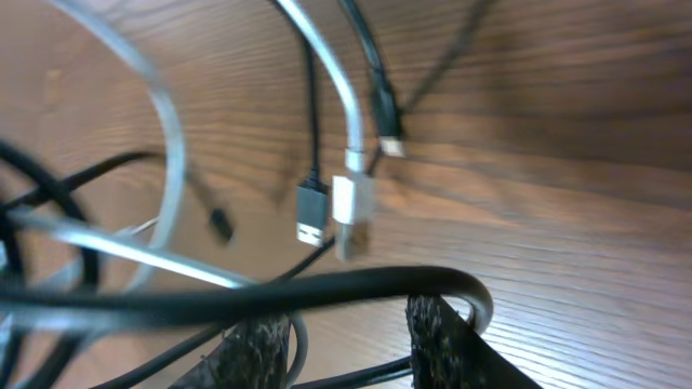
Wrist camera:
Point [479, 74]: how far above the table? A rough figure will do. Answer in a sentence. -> It's 0 cm up.
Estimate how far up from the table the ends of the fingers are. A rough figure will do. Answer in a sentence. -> The tips are 11 cm up.
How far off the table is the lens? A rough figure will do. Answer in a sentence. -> It's 19 cm up.
